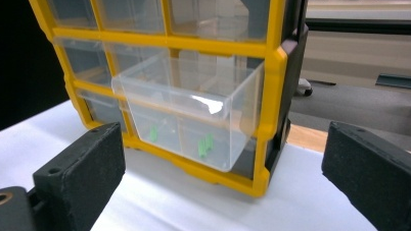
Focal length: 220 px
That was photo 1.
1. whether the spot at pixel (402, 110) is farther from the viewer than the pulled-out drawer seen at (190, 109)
Yep
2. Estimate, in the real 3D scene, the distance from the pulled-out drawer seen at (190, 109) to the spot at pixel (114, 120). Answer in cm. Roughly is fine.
Approximately 31 centimetres
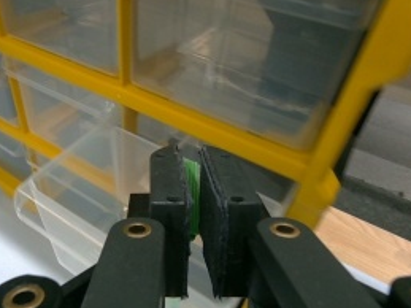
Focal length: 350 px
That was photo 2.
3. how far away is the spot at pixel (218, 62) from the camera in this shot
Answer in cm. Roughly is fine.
Approximately 18 centimetres
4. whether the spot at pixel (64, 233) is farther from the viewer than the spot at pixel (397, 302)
Yep
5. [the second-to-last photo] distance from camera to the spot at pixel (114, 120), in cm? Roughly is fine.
Approximately 43 centimetres
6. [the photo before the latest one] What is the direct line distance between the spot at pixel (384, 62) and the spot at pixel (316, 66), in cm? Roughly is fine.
Approximately 32 centimetres
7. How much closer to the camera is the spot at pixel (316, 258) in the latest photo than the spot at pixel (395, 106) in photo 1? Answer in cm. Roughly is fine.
160 centimetres
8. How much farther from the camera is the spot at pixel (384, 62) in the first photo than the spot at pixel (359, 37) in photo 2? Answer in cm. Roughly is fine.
101 centimetres
